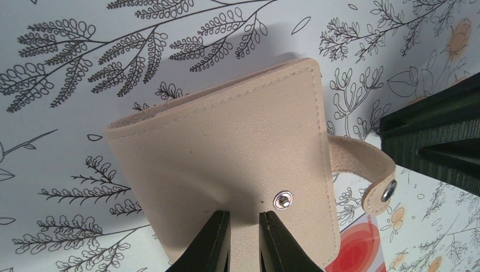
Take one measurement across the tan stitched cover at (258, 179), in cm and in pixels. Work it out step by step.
Actual size ≈ 9.3 cm
Opposite edges: (148, 218), (364, 142)
Size in the image = √((364 − 148)² + (218 − 142)²) = 229 px
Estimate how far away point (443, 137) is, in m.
0.103
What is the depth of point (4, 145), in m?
0.072
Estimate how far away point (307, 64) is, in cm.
8.5
